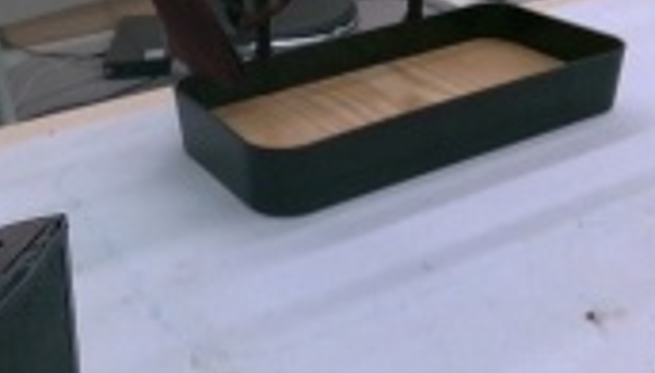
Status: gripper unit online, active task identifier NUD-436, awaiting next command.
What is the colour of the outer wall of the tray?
The outer wall of the tray is black.

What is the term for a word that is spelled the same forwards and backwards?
Such a word is called a palindrome.

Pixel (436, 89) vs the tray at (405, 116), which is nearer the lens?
tray at (405, 116)

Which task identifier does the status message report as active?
The active task identifier is NUD-436.

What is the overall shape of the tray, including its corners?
Rectangular with rounded corners

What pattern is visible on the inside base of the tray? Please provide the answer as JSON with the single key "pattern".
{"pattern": "wood grain"}

